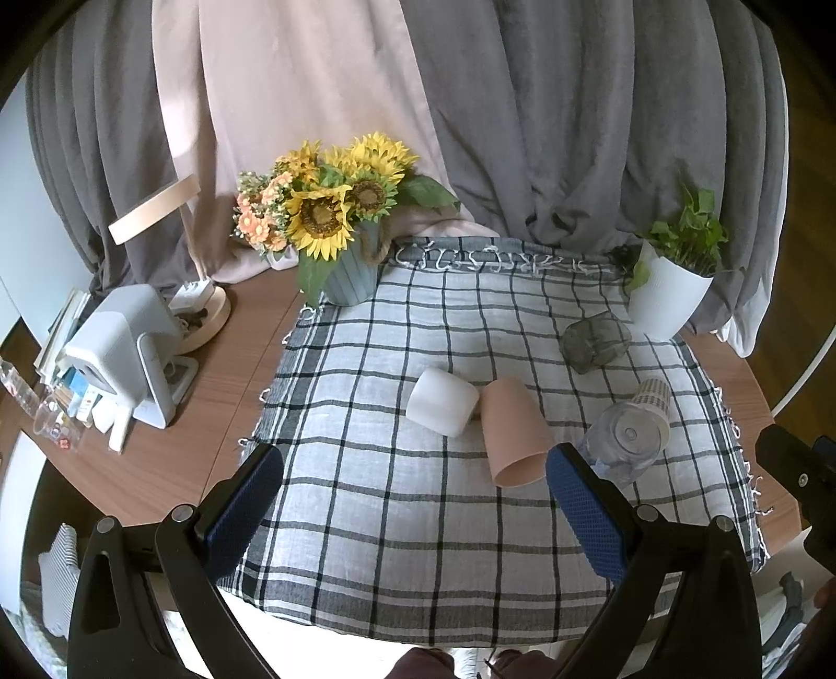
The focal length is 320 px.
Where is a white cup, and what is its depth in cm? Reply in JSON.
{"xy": [442, 401], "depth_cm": 32.7}
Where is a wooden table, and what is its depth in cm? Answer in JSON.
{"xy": [209, 418], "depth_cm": 39.4}
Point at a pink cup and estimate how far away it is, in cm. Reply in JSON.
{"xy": [513, 434], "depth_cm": 28.7}
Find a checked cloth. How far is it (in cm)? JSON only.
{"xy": [418, 523], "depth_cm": 29.3}
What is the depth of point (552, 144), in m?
0.401
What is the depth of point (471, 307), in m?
0.513
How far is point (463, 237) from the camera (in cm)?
57.9
